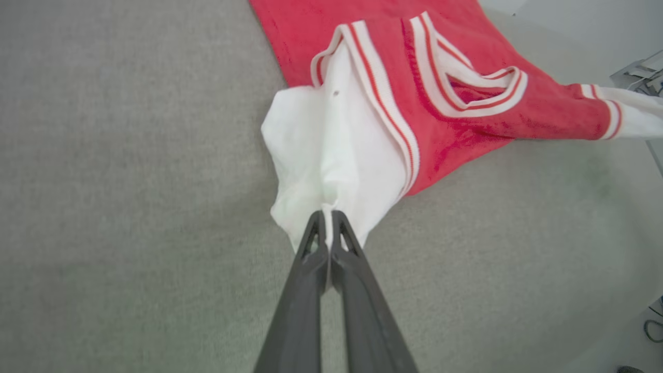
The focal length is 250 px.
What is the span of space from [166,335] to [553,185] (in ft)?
1.172

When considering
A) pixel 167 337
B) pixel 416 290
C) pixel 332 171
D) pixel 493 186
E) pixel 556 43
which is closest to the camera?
pixel 332 171

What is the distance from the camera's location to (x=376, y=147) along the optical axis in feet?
0.450

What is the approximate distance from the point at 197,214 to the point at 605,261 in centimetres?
40.7

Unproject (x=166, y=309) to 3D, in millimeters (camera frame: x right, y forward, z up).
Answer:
(-95, 143, -74)

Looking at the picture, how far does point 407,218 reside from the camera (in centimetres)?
19.7

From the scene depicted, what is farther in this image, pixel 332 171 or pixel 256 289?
pixel 256 289

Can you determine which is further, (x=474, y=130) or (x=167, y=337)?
(x=474, y=130)

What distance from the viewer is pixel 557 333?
8.91 inches

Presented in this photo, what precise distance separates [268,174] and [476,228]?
0.178m

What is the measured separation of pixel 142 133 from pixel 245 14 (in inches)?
5.27

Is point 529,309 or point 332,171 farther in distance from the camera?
point 529,309

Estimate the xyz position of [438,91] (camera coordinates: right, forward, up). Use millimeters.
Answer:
(81, 191, 67)

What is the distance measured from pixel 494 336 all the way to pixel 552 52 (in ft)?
1.347

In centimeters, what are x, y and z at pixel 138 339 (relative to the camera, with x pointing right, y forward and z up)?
(-10.7, 13.7, -8.9)

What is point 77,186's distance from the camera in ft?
0.477

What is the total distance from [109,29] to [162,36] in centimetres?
3.8

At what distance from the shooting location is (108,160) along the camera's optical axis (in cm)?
15.3

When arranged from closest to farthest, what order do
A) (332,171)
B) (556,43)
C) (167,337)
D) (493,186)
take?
(332,171), (167,337), (493,186), (556,43)

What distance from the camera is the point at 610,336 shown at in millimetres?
246

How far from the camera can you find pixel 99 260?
0.139 m

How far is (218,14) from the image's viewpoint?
210mm

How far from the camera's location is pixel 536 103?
23.0 cm
